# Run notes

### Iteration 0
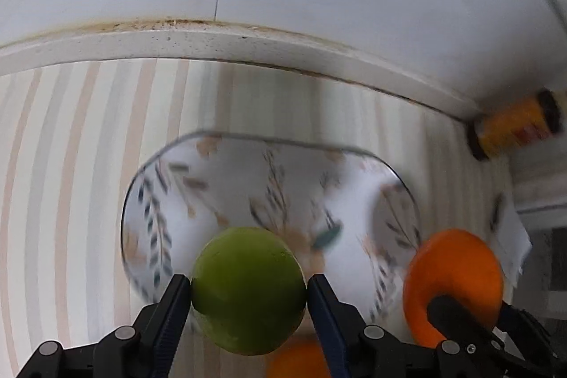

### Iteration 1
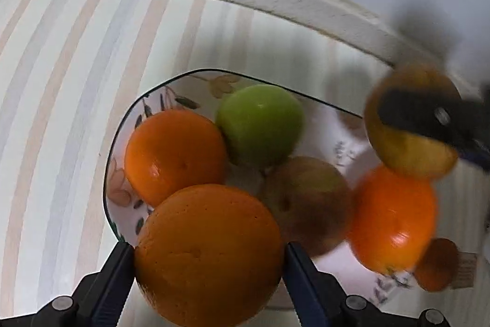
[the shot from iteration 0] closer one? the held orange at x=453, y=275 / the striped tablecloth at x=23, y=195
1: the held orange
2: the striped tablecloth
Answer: 1
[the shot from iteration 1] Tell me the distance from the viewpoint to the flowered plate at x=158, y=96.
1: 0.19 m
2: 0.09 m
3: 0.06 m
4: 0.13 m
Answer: 1
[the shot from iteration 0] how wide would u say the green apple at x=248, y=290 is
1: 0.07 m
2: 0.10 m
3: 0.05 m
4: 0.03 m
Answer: 3
